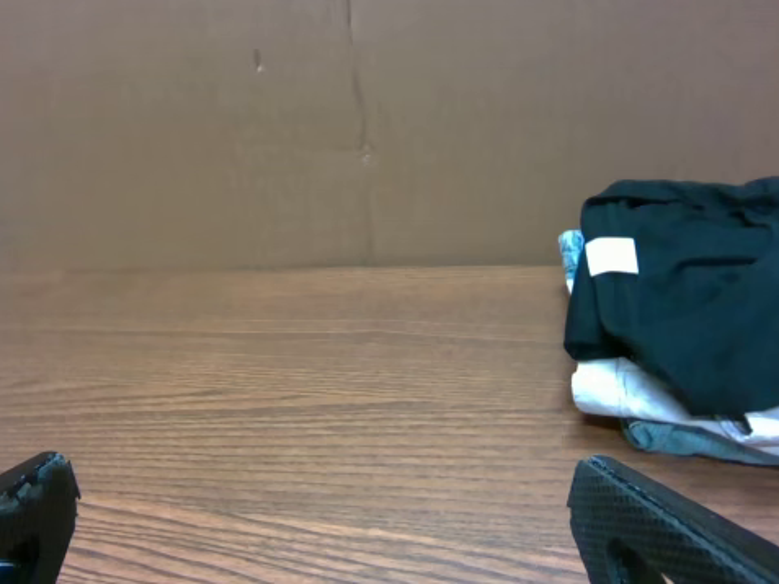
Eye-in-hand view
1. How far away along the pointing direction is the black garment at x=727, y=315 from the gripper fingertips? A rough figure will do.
Approximately 0.18 metres.
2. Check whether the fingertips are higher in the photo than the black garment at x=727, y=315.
No.
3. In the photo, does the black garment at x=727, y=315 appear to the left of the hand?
no
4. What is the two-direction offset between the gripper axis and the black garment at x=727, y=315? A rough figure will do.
0.22 metres right; 0.06 metres down.
